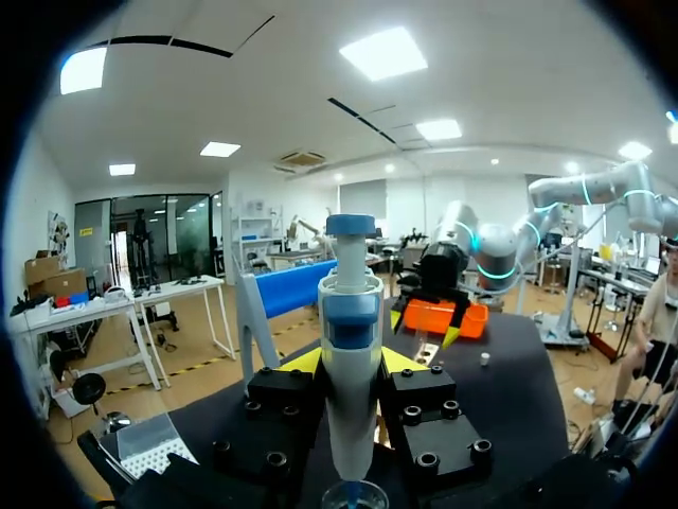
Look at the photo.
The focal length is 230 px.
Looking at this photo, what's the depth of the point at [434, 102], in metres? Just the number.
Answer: 1.984
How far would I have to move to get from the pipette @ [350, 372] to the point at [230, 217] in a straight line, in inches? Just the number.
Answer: 199.3
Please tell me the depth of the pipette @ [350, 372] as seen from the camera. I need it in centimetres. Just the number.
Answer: 8.3
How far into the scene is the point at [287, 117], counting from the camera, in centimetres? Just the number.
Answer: 235.8
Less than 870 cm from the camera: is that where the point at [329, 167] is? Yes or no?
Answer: Yes.
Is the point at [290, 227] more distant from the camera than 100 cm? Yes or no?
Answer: Yes.
